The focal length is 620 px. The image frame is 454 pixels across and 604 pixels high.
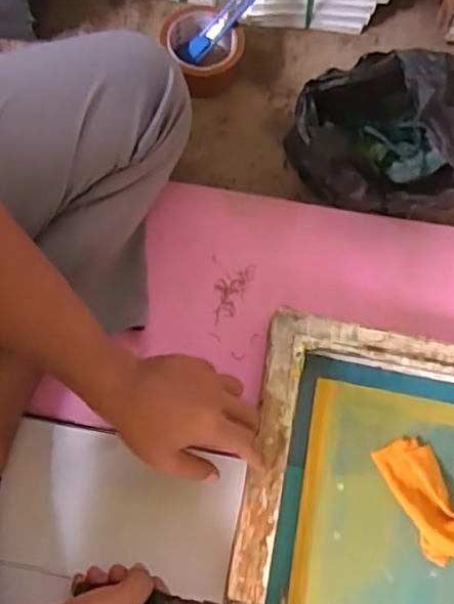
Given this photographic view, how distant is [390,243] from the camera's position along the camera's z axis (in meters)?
0.685

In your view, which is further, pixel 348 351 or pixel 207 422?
pixel 348 351

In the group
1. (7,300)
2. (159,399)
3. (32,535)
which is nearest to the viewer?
(7,300)

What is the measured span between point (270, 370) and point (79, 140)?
0.280 m

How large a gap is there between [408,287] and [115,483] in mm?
363

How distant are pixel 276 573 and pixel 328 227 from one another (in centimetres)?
34.7

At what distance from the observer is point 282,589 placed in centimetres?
60.1

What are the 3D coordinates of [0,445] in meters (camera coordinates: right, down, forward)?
(-0.210, 0.131, 0.561)

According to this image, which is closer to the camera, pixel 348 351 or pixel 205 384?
pixel 205 384

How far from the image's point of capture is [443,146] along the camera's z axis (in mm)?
583

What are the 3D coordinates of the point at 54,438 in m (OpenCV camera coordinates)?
(-0.176, 0.136, 0.623)

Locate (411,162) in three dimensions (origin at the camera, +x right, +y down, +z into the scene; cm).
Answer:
(18.6, -14.6, 65.0)

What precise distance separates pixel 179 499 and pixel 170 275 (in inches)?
8.74

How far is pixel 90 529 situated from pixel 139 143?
37.0 cm

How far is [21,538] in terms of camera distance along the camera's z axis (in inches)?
23.30

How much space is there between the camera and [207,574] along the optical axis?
591mm

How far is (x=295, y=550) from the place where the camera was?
24.12 inches

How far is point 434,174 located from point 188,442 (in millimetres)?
372

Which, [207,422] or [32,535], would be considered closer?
[207,422]

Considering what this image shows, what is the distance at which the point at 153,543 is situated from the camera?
60.4 centimetres

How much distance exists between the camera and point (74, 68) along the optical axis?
0.536 meters

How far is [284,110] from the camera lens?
724 millimetres

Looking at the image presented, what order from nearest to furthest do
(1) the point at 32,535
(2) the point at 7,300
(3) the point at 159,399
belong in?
(2) the point at 7,300 < (3) the point at 159,399 < (1) the point at 32,535
